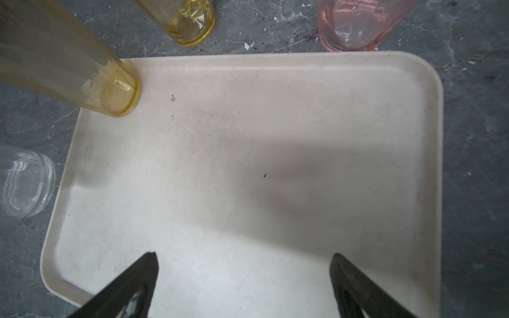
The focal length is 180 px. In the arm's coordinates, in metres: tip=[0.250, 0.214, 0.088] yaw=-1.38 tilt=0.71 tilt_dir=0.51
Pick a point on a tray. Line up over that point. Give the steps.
Tray: pixel (275, 138)
Spot straight below the gripper: (262, 234)
Offset right in the image ≈ 0.014 m
Offset up in the image ≈ 0.084 m
Image right, in the arm's axes = (cos(yaw), sin(yaw)) = (cos(-1.38), sin(-1.38)) = (0.190, -0.982)
Image up, in the arm's axes = (-sin(yaw), cos(yaw)) = (0.982, 0.190)
Move = offset right · image right + offset up · image up = 0.014 · (0.190, -0.982) + 0.084 · (0.982, 0.190) = (0.085, 0.002) m
Goal = tip + move = (0.250, 0.214) + (0.085, 0.002) = (0.335, 0.216) m
Length of the move = √(0.085² + 0.002²) = 0.085 m
Lined up already (within 0.02 m)? 0.085 ≥ 0.02, so no
